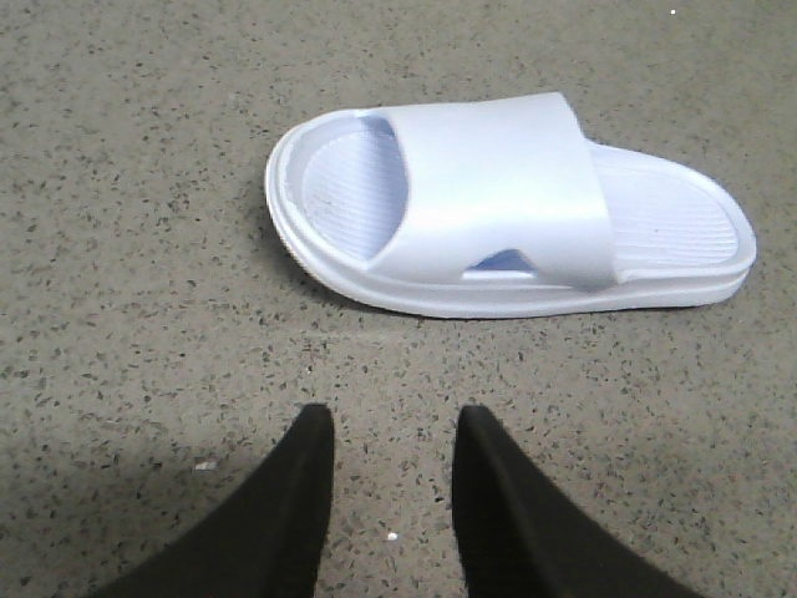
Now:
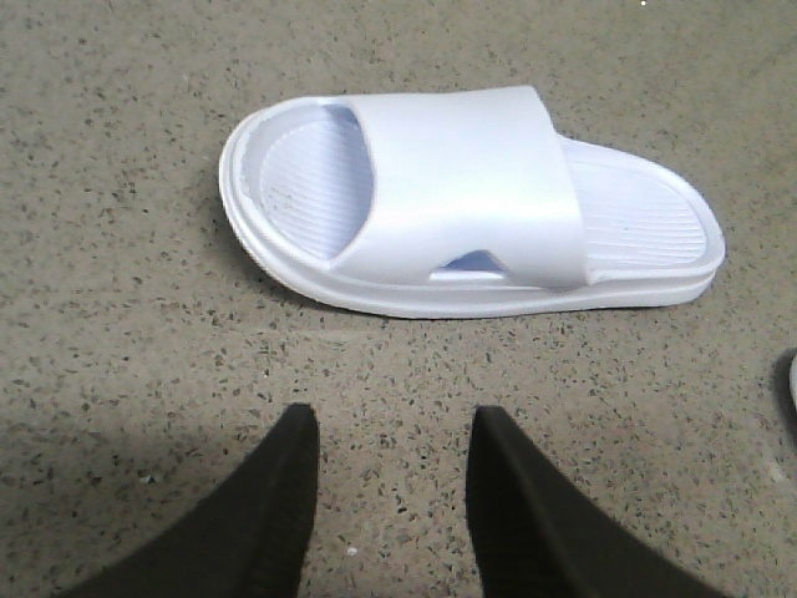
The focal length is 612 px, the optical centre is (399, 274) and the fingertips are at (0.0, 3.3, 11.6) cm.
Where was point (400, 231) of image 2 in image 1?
[433, 232]
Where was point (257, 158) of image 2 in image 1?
[300, 167]
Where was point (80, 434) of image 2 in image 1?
[142, 423]
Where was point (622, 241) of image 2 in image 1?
[651, 242]
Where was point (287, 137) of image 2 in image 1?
[326, 148]
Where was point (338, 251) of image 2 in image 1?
[375, 252]
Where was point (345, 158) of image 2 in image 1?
[381, 167]
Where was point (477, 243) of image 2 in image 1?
[507, 243]
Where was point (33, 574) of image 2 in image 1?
[102, 549]
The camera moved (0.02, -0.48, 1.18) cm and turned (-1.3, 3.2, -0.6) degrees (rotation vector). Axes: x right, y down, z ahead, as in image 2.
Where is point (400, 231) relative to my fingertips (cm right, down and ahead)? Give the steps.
Same point in image 1: (433, 232)
Lens distortion: small, but there's too little parallax to triangulate reliably
Depth by eye ≈ 20.9 cm
Right of the camera = (x - centre x) · depth / focal length = (400 - 399) · 20.9 / 612 = 0.0 cm
Down from the camera = (y - centre y) · depth / focal length = (231 - 274) · 20.9 / 612 = -1.5 cm
Offset = (right, down, depth) - fingertips = (0.0, -1.5, 20.9) - (0.0, 3.3, 11.6) = (0.0, -4.8, 9.3) cm
Between the fingers? no
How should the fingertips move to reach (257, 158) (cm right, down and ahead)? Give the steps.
Same point in image 1: (300, 167)
Lens distortion: small
Without the rotation = (300, 167) rotated by (1.3, -3.2, 0.6) degrees = (265, 150)
Disparity in x = 265 - 257 = 8 px, too small to triangulate
Depth by eye ≈ 21.7 cm
Right of the camera = (x - centre x) · depth / focal length = (257 - 399) · 21.7 / 612 = -5.0 cm
Down from the camera = (y - centre y) · depth / focal length = (158 - 274) · 21.7 / 612 = -4.1 cm
Offset = (right, down, depth) - fingertips = (-5.0, -4.1, 21.7) - (0.0, 3.3, 11.6) = (-5.0, -7.4, 10.1) cm
Between the fingers? no
